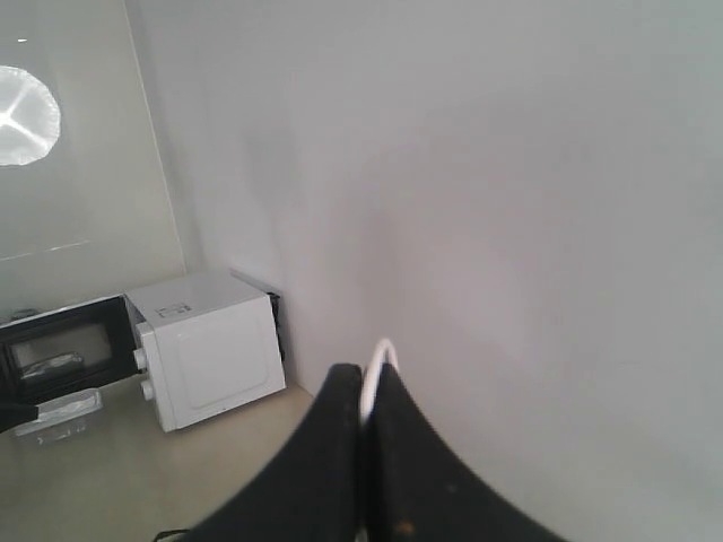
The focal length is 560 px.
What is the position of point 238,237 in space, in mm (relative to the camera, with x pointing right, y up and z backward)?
(-338, 35, -1559)

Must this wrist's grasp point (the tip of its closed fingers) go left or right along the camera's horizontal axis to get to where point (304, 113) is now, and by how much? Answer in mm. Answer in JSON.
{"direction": "left", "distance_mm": 104}

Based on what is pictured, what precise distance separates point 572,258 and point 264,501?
56.5 centimetres

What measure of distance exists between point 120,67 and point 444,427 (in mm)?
1766

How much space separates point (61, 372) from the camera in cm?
158.5

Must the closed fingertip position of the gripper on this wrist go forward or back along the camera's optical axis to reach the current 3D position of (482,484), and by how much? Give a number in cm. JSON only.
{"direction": "back", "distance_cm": 4.8}

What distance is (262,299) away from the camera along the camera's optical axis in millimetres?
1369

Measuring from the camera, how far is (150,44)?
1844 mm

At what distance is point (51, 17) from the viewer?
1.88 metres

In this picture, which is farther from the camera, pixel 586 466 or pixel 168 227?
pixel 168 227

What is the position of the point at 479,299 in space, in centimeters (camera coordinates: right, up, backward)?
(15.6, -6.5, -72.7)

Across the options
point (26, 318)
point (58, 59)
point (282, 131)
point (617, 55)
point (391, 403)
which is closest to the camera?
point (391, 403)

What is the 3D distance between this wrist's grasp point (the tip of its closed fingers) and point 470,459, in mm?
791

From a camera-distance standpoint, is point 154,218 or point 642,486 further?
point 154,218

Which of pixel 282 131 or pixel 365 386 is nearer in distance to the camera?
pixel 365 386

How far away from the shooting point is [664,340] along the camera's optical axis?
515mm

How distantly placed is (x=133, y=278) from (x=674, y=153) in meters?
2.04

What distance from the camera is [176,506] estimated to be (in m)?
1.03

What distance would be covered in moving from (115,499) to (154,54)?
137.5 cm

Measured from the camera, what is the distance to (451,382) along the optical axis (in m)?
0.83

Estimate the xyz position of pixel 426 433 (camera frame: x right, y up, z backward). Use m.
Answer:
(0.010, -0.028, -0.086)

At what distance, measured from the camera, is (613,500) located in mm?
615

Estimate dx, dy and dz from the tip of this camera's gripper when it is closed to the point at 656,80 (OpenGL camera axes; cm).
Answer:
(24.4, 17.4, -34.6)

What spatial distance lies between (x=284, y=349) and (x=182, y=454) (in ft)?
1.18

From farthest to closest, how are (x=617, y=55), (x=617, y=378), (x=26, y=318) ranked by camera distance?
(x=26, y=318) → (x=617, y=378) → (x=617, y=55)

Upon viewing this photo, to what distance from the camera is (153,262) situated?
85.68 inches

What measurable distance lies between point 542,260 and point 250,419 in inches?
36.36
